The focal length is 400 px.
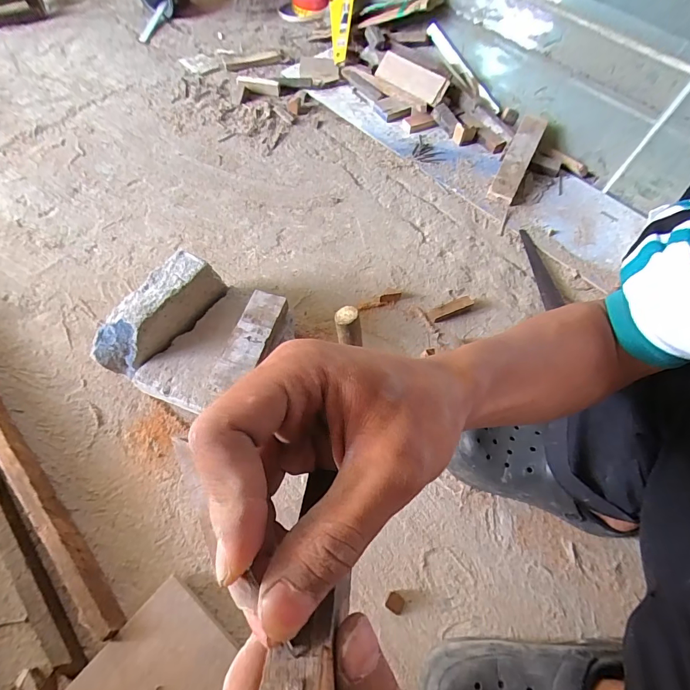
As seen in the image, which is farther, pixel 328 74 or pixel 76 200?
pixel 328 74

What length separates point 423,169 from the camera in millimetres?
859

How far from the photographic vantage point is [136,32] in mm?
1019

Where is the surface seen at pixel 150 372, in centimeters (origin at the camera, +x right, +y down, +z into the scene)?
(-27.5, 3.9, 55.9)

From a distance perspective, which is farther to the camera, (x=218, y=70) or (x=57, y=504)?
(x=218, y=70)

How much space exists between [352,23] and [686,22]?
26.96 inches

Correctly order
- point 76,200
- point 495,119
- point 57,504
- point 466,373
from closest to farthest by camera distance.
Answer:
point 466,373
point 57,504
point 76,200
point 495,119

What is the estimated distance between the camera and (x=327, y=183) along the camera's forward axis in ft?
2.72

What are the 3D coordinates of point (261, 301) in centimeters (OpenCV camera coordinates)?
(-12.3, -6.4, 58.5)

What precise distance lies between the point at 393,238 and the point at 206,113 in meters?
0.54

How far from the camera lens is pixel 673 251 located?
9.83 inches

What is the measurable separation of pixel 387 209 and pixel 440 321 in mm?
277

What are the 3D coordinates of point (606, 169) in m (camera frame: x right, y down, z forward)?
(0.557, -0.372, 0.840)

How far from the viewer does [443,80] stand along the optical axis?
0.91 meters

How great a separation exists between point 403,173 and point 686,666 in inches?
33.18

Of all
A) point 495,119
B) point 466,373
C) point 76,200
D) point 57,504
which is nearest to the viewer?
point 466,373

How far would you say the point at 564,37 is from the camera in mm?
867

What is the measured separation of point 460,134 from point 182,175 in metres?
0.61

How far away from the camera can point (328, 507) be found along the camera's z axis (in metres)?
0.13

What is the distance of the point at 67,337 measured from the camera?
655 mm

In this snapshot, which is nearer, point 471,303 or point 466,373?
point 466,373

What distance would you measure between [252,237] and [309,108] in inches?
15.62

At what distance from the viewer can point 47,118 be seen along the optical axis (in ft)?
2.89
